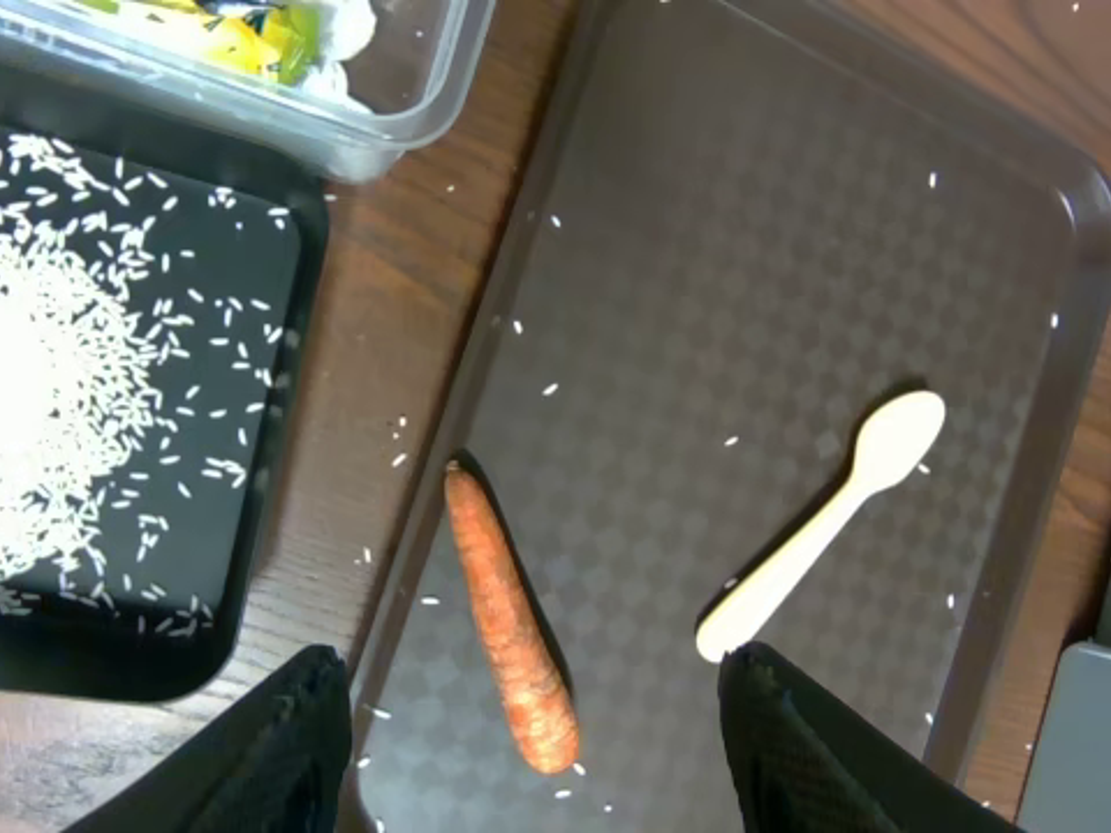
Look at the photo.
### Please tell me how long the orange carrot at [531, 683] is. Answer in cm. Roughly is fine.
13 cm.

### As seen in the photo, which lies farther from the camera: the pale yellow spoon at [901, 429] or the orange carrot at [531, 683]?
The pale yellow spoon.

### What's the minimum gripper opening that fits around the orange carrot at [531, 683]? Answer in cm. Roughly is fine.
2 cm.

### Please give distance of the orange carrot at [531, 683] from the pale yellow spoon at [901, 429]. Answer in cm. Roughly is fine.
21 cm.

